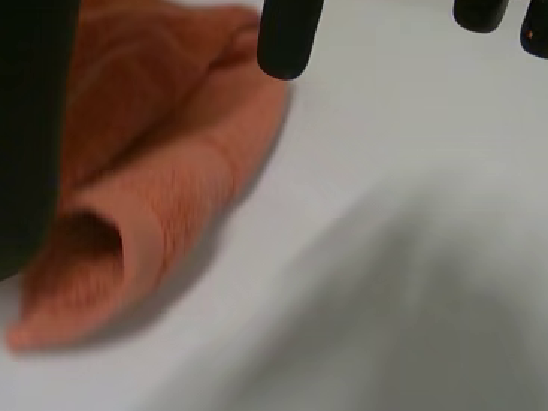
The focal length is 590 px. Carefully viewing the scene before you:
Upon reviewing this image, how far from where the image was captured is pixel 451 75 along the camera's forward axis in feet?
1.370

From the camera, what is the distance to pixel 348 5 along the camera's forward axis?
1.809 ft

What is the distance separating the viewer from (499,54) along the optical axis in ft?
1.498

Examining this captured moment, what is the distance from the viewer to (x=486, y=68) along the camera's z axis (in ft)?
1.414
